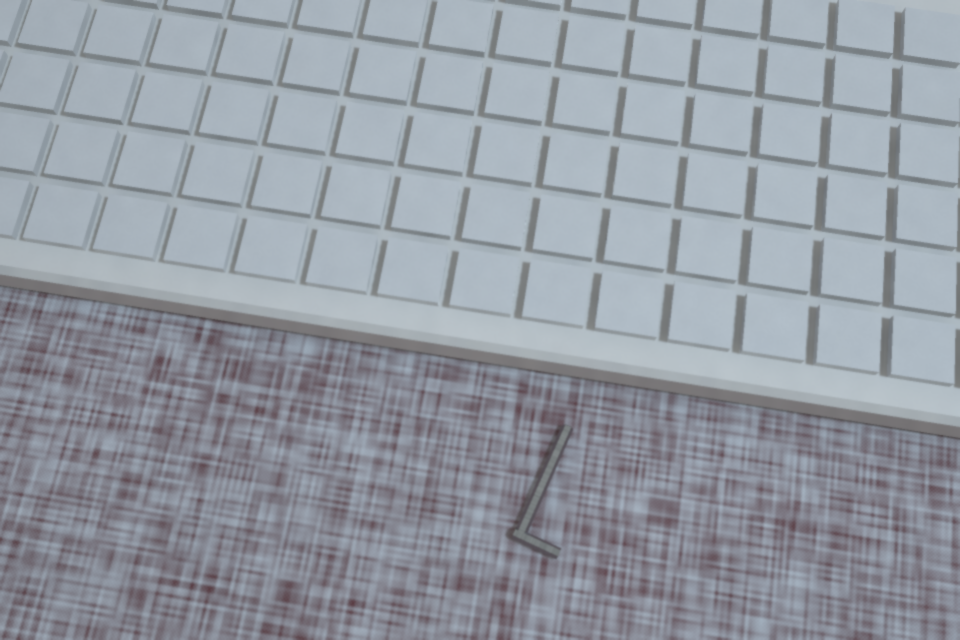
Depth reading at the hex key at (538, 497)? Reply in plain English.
Approximately 27.1 cm.
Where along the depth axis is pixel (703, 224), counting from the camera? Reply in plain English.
Estimated at 28.1 cm.
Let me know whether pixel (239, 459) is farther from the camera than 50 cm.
Nope
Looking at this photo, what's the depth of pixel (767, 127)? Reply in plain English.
It's 29.0 cm away.
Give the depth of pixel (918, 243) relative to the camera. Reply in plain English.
That's 28.1 cm.
